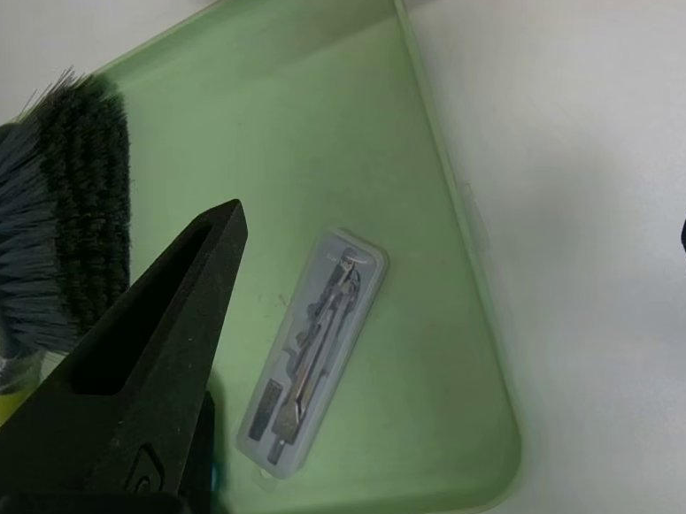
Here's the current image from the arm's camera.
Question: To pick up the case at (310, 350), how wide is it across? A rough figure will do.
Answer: about 4 centimeters

